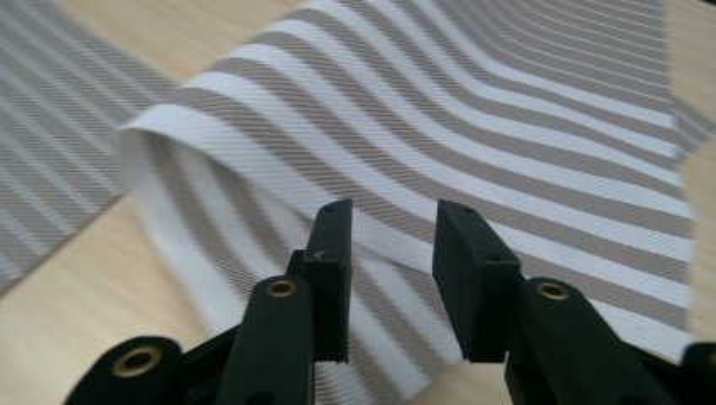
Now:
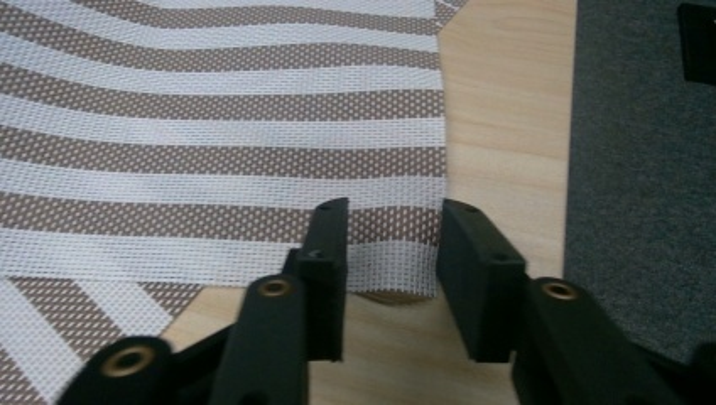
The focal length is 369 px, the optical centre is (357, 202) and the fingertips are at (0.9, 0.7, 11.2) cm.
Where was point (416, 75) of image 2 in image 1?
[654, 171]
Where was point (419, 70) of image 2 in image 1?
[657, 168]
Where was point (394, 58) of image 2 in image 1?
[637, 152]
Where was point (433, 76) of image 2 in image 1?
[668, 174]
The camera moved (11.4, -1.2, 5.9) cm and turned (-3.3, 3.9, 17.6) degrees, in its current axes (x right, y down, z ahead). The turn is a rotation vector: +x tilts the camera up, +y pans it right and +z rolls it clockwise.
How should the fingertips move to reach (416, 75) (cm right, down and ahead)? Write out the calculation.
Match in image 1: (654, 171)
Lens distortion: small
Without the rotation = (654, 171) rotated by (3.3, -3.9, -17.6) degrees = (593, 70)
Disparity in x = 593 - 416 = 177 px
Pixels from centre = 593 - 357 = 236 px
Depth = (focal length * move right - pixels from centre * move ahead) / disparity = (369 * 11.4 - 236 * 5.9) / 177 = (4206.6 - 1392.4) / 177 = 2814.2 / 177 = 15.9 cm
Right of the camera = (x - centre x) * depth / focal length = (416 - 357) * 15.9 / 369 = 2.5 cm
Down from the camera = (y - centre y) * depth / focal length = (75 - 202) * 15.9 / 369 = -5.5 cm
From the fingertips = (right, down, depth) - fingertips = (2.5, -5.5, 15.9) - (0.9, 0.7, 11.2) = (1.6, -6.2, 4.7) cm
Is that point where the fingertips would close? no
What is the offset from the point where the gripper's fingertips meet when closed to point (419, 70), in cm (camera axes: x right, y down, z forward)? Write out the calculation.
Match in image 1: (657, 168)
Lens distortion: small
Without the rotation = (657, 168) rotated by (3.3, -3.9, -17.6) degrees = (595, 66)
Disparity in x = 595 - 419 = 176 px
Pixels from centre = 595 - 357 = 238 px
Depth = (focal length * move right - pixels from centre * move ahead) / disparity = (369 * 11.4 - 238 * 5.9) / 176 = (4206.6 - 1404.2) / 176 = 2802.4 / 176 = 15.9 cm
Right of the camera = (x - centre x) * depth / focal length = (419 - 357) * 15.9 / 369 = 2.7 cm
Down from the camera = (y - centre y) * depth / focal length = (70 - 202) * 15.9 / 369 = -5.7 cm
From the fingertips = (right, down, depth) - fingertips = (2.7, -5.7, 15.9) - (0.9, 0.7, 11.2) = (1.8, -6.4, 4.7) cm
Is that point where the fingertips would close? no
